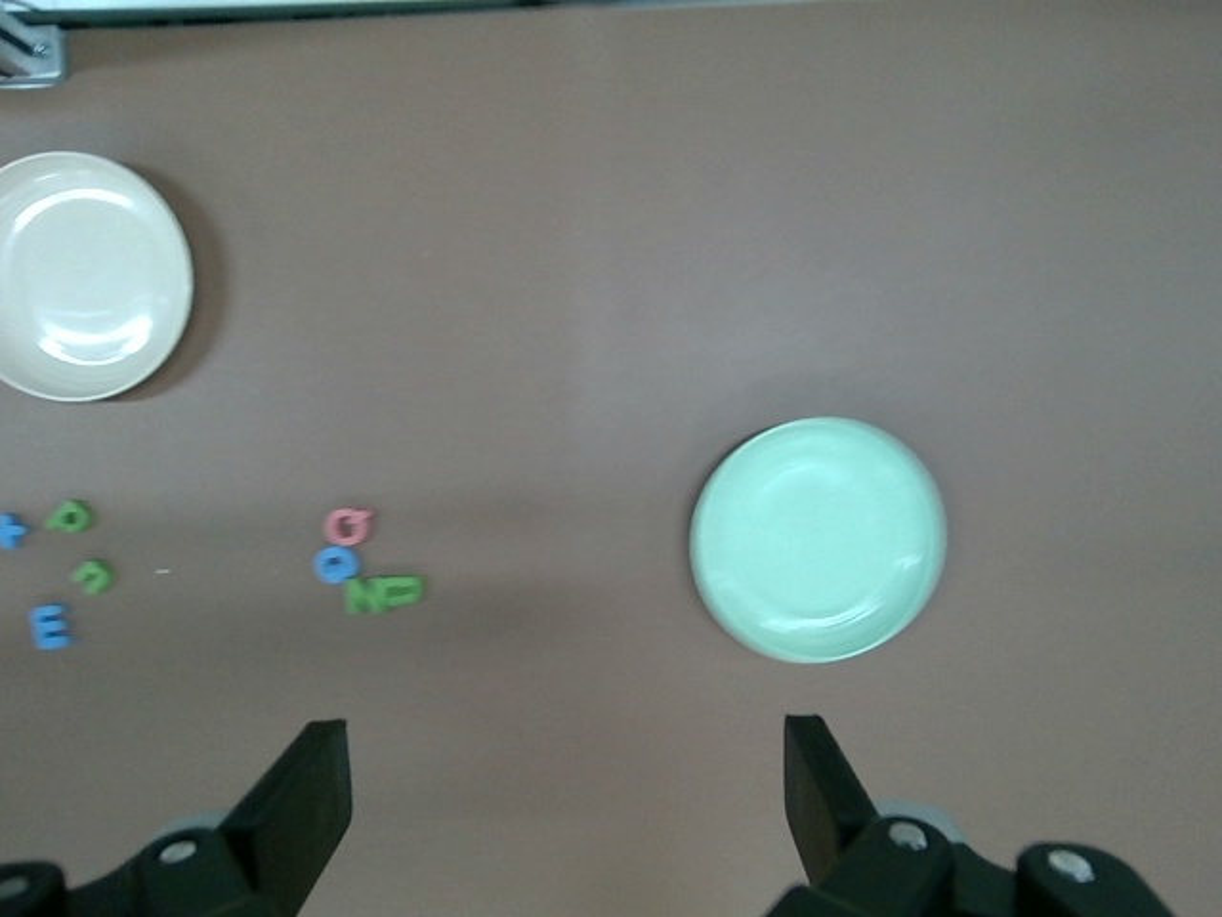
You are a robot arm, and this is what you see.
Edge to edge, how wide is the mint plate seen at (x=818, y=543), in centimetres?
20.7 centimetres.
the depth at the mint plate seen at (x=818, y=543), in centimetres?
61.4 centimetres.
